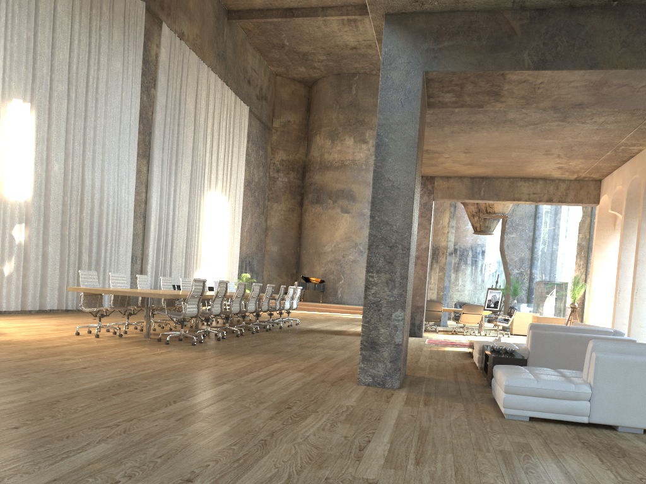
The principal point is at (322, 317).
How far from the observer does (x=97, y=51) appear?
45.2 ft

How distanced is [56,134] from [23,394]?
1019 cm

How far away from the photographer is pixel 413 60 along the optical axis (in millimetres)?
5648

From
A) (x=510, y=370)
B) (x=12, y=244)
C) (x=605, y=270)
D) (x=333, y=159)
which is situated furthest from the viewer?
(x=333, y=159)

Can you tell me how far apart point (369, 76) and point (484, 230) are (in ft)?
34.5

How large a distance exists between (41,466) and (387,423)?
7.82 feet

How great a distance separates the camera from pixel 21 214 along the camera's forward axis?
11.7 m

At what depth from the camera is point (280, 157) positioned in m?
28.2

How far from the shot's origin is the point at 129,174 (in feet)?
50.9

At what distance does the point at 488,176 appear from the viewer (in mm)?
12775

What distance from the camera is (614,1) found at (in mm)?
5173

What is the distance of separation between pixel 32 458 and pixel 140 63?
15.5 meters

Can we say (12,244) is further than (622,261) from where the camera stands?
Yes

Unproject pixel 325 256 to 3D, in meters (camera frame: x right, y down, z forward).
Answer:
(0.14, -2.98, 27.48)

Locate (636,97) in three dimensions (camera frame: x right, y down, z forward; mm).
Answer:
(3348, -2344, 5913)

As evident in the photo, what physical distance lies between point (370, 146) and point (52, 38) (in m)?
17.1

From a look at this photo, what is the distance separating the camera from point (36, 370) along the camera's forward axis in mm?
5409

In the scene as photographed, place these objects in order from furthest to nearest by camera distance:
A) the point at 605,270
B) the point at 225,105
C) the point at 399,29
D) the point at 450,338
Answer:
the point at 225,105 → the point at 450,338 → the point at 605,270 → the point at 399,29

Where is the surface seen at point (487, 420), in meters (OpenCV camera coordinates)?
(1.35, 0.85, 4.55)

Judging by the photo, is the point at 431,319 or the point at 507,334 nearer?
the point at 431,319

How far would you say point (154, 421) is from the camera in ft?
12.4

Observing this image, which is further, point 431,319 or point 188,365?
point 431,319

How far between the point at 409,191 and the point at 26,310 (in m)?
10.0
